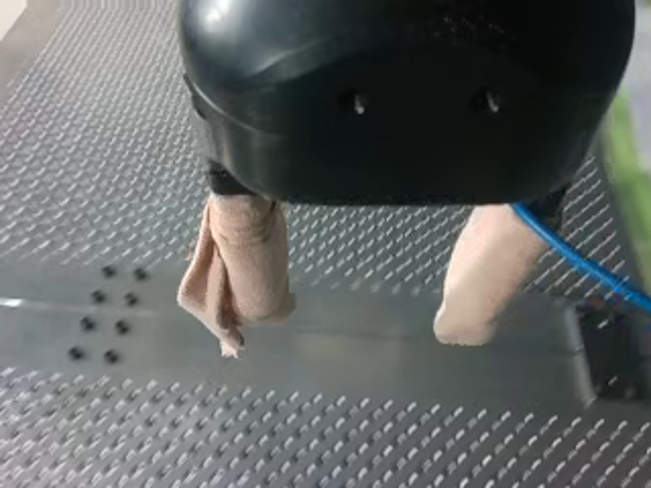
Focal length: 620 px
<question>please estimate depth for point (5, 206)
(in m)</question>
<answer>Somewhere near 0.645 meters.</answer>
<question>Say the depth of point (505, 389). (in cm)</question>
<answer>53.3 centimeters or so.</answer>
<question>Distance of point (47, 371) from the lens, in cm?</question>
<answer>Approximately 52.2 centimeters.</answer>
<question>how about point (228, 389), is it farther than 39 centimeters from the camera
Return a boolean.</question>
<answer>True</answer>
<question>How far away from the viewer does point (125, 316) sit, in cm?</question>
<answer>Somewhere near 56.2 centimeters.</answer>
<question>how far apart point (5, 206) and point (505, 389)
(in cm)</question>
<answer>Roughly 52.5 centimeters.</answer>
